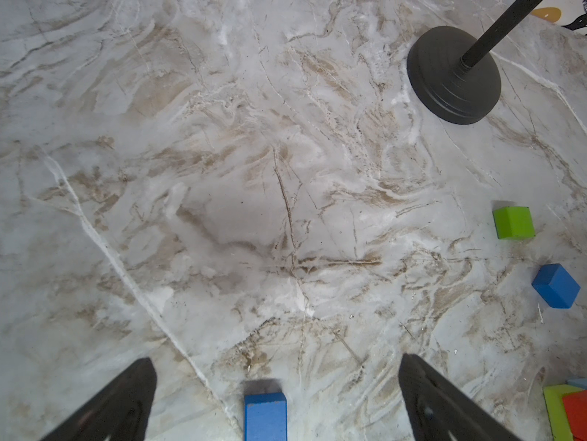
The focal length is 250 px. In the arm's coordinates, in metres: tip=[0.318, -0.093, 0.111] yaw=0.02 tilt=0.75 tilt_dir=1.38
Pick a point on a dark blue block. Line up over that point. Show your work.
Dark blue block: at (265, 408)
Going straight down, the gripper lands at: (250, 339)
Gap right in the image: about 0.010 m
Gap up in the image: about -0.040 m
Image right, in the arm's axes = (cos(yaw), sin(yaw)) = (cos(0.02), sin(0.02)) = (1.000, 0.020)
Image up, in the arm's axes = (-sin(yaw), cos(yaw)) = (-0.020, 1.000)
Move = gap right * image right + gap up * image up = 0.010 * (1.000, 0.020) + (-0.040) * (-0.020, 1.000) = (0.011, -0.040) m
Goal = tip + move = (0.318, -0.093) + (0.011, -0.040) = (0.329, -0.133) m
Distance to move = sqrt(0.011^2 + (-0.040)^2) = 0.041 m
Lined up before the move (within 0.02 m)? 0.041 >= 0.02, so no
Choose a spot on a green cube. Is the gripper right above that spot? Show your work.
Green cube: at (512, 219)
Going straight down, the gripper lands at: (250, 339)
Gap right in the image: about 0.260 m
Gap up in the image: about 0.101 m
Image right, in the arm's axes = (cos(yaw), sin(yaw)) = (cos(0.02), sin(0.02)) = (1.000, 0.020)
Image up, in the arm's axes = (-sin(yaw), cos(yaw)) = (-0.020, 1.000)
Move = gap right * image right + gap up * image up = 0.260 * (1.000, 0.020) + 0.101 * (-0.020, 1.000) = (0.258, 0.106) m
Goal = tip + move = (0.318, -0.093) + (0.258, 0.106) = (0.576, 0.013) m
Distance to move = sqrt(0.258^2 + 0.106^2) = 0.279 m
Lined up (within 0.02 m)? 0.279 >= 0.02, so no
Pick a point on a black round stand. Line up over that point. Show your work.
Black round stand: at (453, 74)
Going straight down, the gripper lands at: (250, 339)
Gap right in the image: about 0.213 m
Gap up in the image: about 0.252 m
Image right, in the arm's axes = (cos(yaw), sin(yaw)) = (cos(0.02), sin(0.02)) = (1.000, 0.020)
Image up, in the arm's axes = (-sin(yaw), cos(yaw)) = (-0.020, 1.000)
Move = gap right * image right + gap up * image up = 0.213 * (1.000, 0.020) + 0.252 * (-0.020, 1.000) = (0.208, 0.256) m
Goal = tip + move = (0.318, -0.093) + (0.208, 0.256) = (0.526, 0.163) m
Distance to move = sqrt(0.208^2 + 0.256^2) = 0.330 m
Lined up before the move (within 0.02 m)? 0.330 >= 0.02, so no
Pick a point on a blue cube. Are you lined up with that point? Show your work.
Blue cube: at (553, 283)
Going straight down, the gripper lands at: (250, 339)
Gap right in the image: about 0.295 m
Gap up in the image: about 0.042 m
Image right, in the arm's axes = (cos(yaw), sin(yaw)) = (cos(0.02), sin(0.02)) = (1.000, 0.020)
Image up, in the arm's axes = (-sin(yaw), cos(yaw)) = (-0.020, 1.000)
Move = gap right * image right + gap up * image up = 0.295 * (1.000, 0.020) + 0.042 * (-0.020, 1.000) = (0.294, 0.048) m
Goal = tip + move = (0.318, -0.093) + (0.294, 0.048) = (0.612, -0.045) m
Distance to move = sqrt(0.294^2 + 0.048^2) = 0.298 m
Lined up (within 0.02 m)? 0.298 >= 0.02, so no
